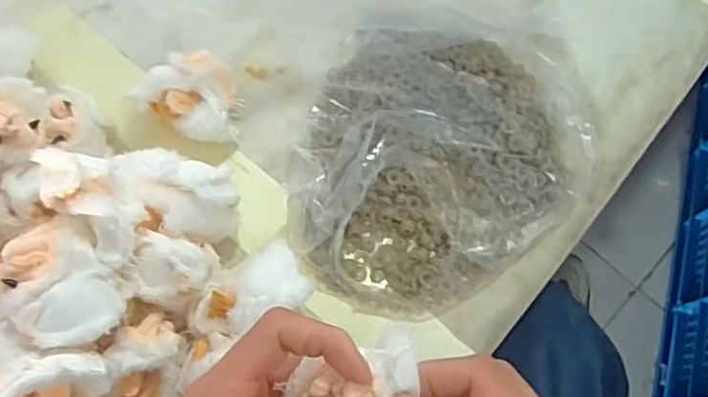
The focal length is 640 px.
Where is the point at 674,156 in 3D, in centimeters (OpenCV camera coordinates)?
(56.9, -7.5, 115.2)

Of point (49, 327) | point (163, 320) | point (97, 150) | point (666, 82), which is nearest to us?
point (49, 327)

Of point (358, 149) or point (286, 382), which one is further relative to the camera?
point (358, 149)

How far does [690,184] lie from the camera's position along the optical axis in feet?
3.634

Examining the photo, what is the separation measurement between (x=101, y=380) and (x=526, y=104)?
27.2 centimetres

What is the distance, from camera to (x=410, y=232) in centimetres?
36.7

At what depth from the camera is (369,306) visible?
0.353 meters

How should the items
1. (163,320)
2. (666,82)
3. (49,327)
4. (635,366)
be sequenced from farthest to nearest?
(635,366)
(666,82)
(163,320)
(49,327)

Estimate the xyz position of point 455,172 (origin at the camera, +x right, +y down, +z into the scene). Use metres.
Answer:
(0.059, -0.015, 0.377)

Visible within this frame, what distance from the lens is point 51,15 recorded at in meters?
0.410

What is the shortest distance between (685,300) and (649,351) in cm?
9.9

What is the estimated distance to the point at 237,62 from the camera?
41.4 centimetres

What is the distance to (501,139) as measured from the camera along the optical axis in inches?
14.83

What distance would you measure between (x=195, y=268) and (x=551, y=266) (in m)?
0.199

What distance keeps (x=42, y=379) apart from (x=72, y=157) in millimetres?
94

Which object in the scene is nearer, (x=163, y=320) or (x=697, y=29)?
(x=163, y=320)

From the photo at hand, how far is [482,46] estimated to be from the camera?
39.7 centimetres

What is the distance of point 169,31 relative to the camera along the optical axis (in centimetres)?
42.5

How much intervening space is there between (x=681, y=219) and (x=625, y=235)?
94 mm

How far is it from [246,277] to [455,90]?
0.562 ft

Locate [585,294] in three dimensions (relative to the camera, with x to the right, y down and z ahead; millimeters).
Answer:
(330, 138, 920)

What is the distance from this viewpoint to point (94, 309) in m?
0.282

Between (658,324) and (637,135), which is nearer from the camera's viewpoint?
(637,135)
